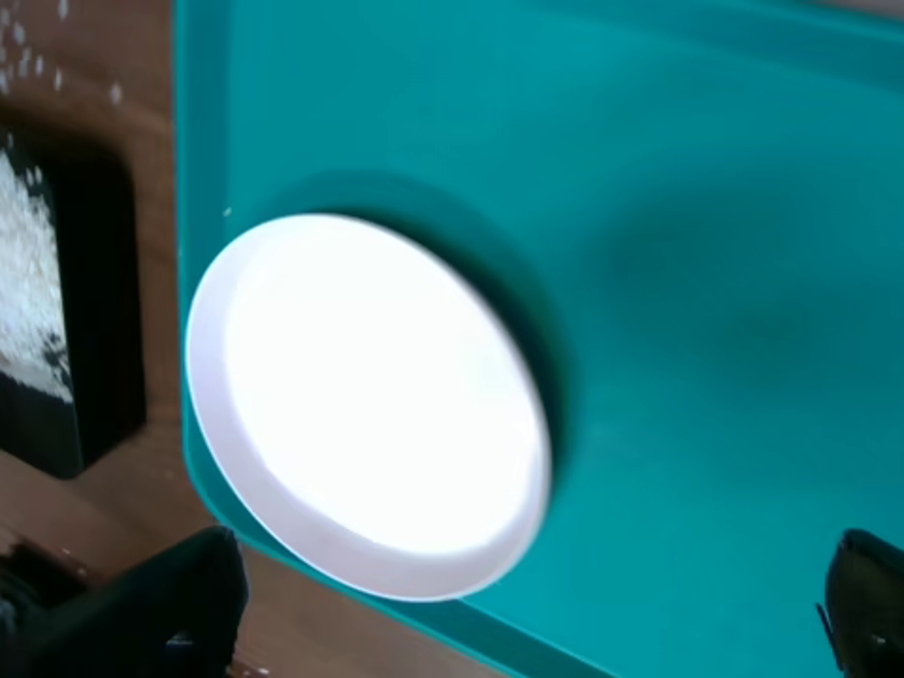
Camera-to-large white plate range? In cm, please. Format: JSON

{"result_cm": 30}

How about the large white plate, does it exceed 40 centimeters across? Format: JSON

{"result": false}

